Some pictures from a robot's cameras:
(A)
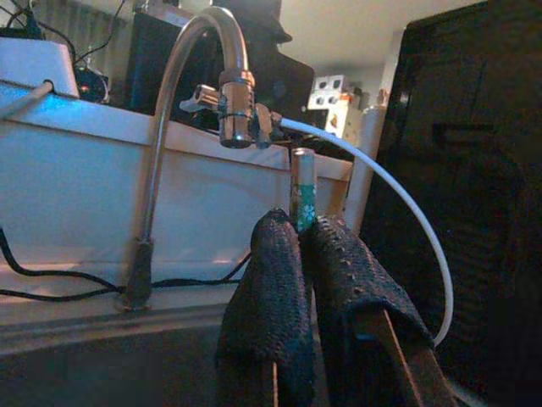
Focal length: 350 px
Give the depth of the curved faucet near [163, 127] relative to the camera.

38.2 centimetres

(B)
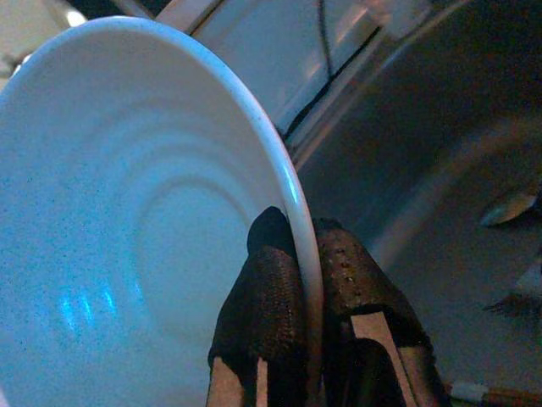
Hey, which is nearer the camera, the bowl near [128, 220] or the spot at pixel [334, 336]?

The spot at pixel [334, 336]

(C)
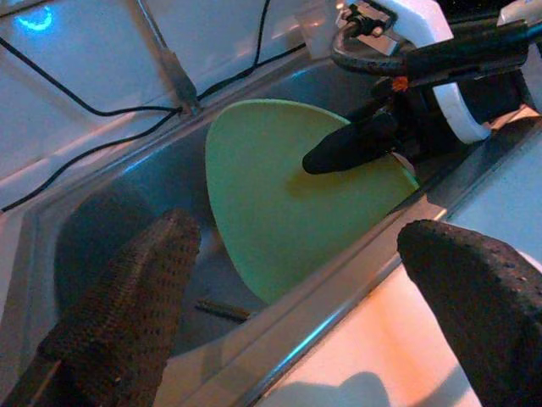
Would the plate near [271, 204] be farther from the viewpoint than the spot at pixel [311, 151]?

Yes

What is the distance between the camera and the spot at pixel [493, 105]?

19.6 centimetres

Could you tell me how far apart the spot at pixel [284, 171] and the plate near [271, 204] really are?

4.4 centimetres

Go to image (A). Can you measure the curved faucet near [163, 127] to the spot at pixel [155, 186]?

6.9 centimetres

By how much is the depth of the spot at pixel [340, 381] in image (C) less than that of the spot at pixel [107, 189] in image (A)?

29.9 centimetres

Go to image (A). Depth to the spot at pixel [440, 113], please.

44.5 centimetres

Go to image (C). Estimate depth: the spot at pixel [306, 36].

53.7 centimetres

